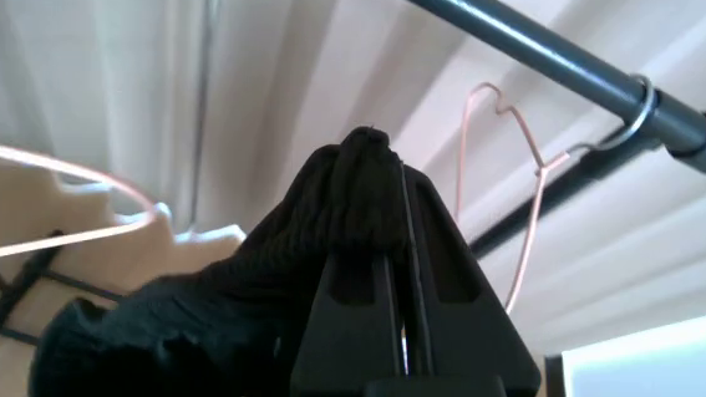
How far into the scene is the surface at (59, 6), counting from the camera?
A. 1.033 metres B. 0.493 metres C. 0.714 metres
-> C. 0.714 metres
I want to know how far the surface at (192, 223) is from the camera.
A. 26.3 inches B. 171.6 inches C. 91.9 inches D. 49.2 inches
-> D. 49.2 inches
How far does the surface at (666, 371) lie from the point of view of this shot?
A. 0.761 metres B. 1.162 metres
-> B. 1.162 metres
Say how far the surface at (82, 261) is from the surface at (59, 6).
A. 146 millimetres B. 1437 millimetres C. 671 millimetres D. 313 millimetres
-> C. 671 millimetres
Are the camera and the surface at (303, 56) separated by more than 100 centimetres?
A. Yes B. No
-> B. No
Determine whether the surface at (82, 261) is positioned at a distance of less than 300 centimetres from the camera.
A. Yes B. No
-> A. Yes
